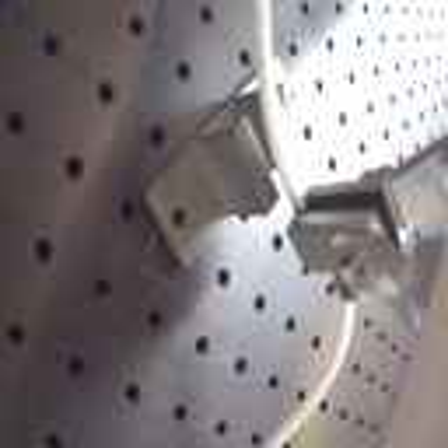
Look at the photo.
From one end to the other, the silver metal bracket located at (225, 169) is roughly 44 mm.
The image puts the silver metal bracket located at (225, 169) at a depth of 143 mm.
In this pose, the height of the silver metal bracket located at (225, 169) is 29 mm.
